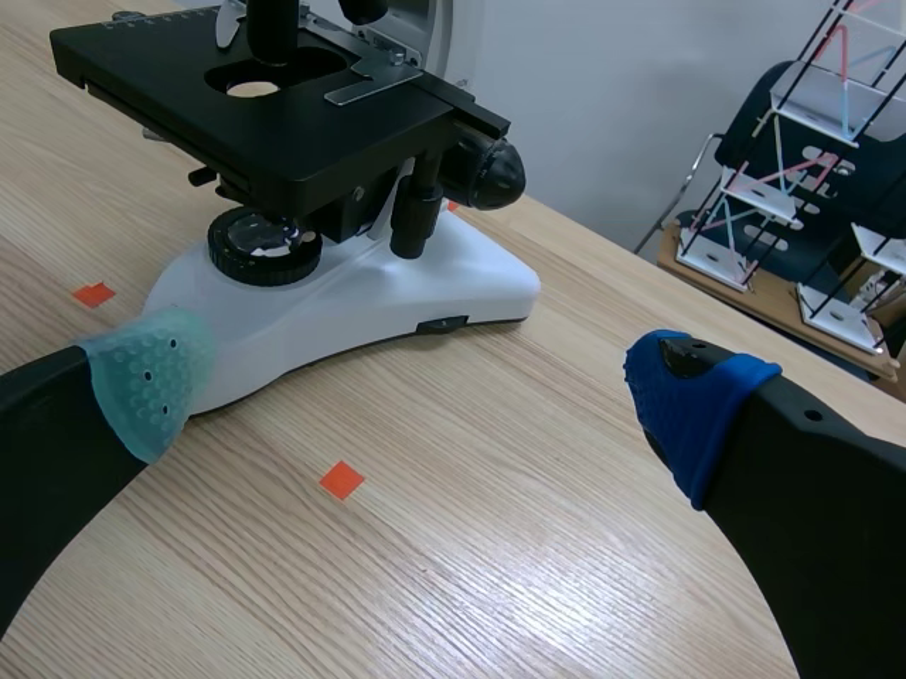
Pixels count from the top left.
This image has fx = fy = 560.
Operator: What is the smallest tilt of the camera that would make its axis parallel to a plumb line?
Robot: 45°
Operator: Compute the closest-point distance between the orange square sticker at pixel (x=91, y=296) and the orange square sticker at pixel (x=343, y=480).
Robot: 19.5 cm
